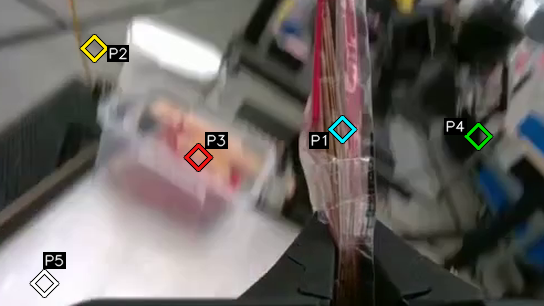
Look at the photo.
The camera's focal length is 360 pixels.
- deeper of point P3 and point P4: point P4
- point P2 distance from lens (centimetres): 252.0
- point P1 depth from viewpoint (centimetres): 9.0
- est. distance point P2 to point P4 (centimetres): 362.8
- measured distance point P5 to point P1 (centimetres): 49.3
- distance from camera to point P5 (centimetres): 45.2
